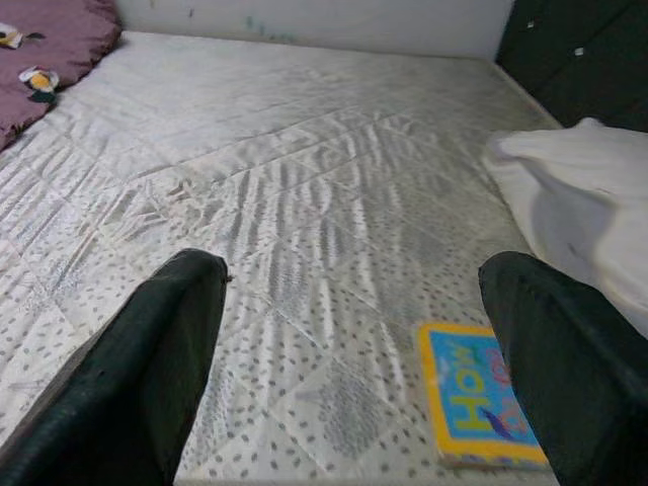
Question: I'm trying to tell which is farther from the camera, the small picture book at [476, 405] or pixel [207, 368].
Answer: The small picture book at [476, 405] is the farther one.

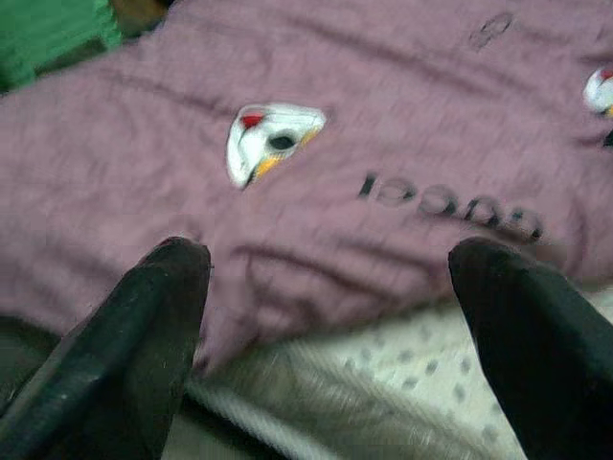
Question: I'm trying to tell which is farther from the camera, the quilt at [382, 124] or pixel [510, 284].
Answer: The quilt at [382, 124] is the farther one.

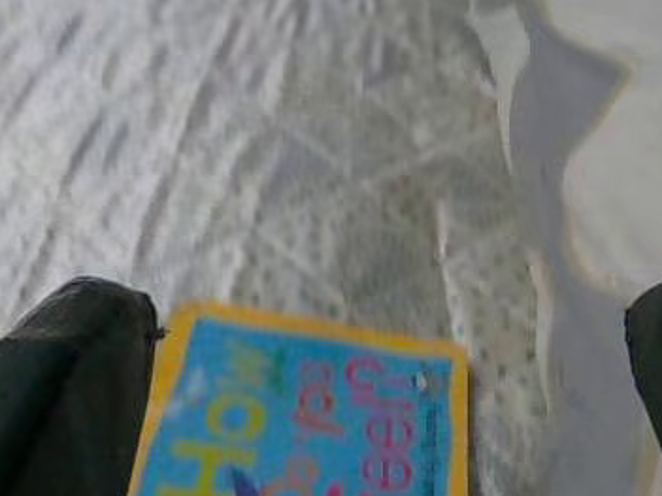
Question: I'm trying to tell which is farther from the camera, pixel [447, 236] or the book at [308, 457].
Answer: Pixel [447, 236] is the farther one.

